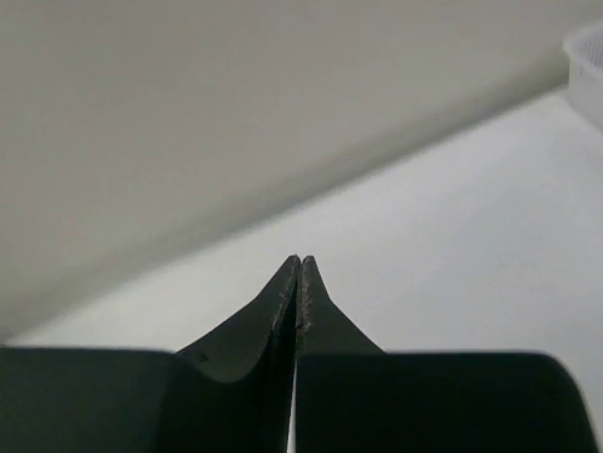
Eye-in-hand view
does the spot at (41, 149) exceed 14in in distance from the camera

yep

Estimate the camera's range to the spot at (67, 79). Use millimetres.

416

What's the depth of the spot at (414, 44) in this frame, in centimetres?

58.9

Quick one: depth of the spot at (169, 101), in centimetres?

48.1

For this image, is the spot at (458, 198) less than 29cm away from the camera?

nope

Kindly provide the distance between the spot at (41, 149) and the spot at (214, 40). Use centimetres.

18.8

